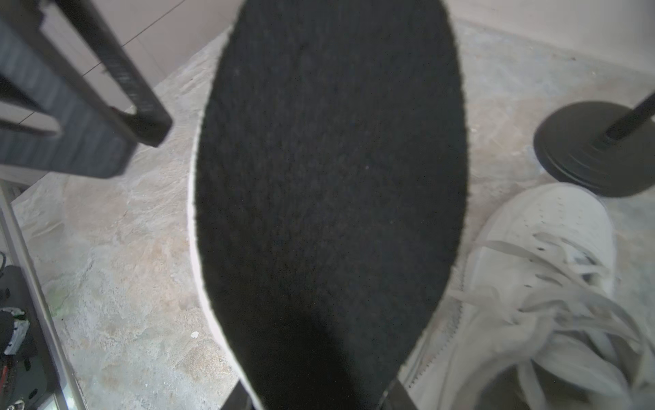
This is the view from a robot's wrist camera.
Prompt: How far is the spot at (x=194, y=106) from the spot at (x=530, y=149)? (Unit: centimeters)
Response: 52.4 centimeters

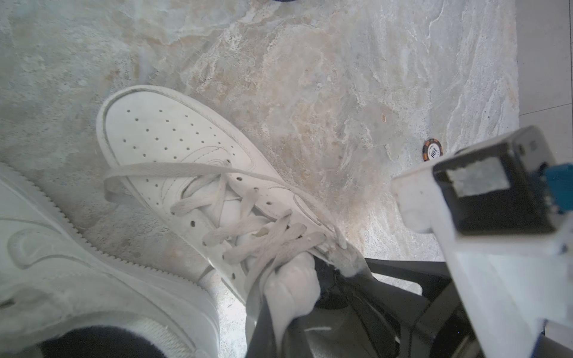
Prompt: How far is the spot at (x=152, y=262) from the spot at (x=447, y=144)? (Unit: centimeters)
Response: 41.3 centimeters

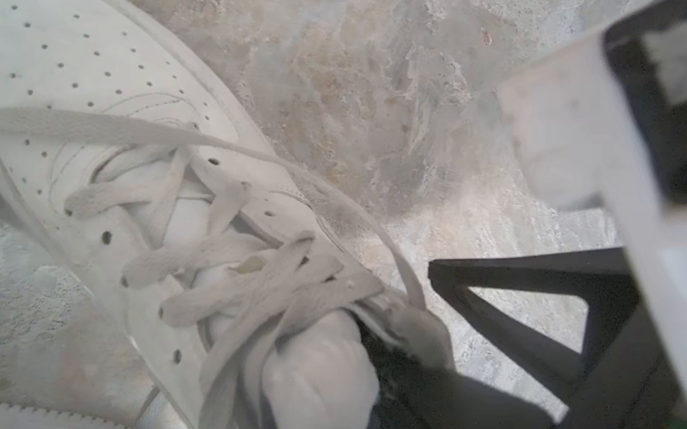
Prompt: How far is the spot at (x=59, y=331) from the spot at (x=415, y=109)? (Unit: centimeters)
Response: 21.0 centimeters

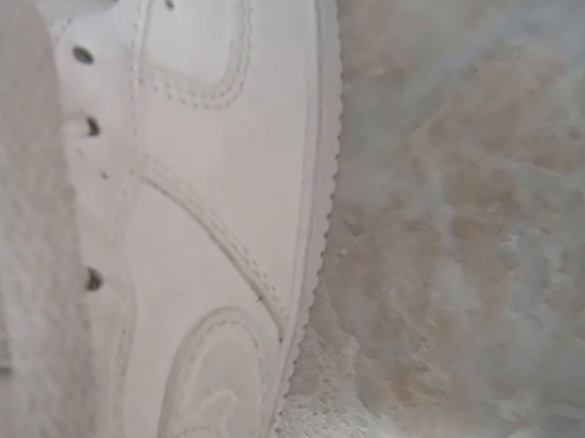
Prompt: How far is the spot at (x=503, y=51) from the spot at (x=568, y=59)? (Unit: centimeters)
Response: 1.4 centimeters

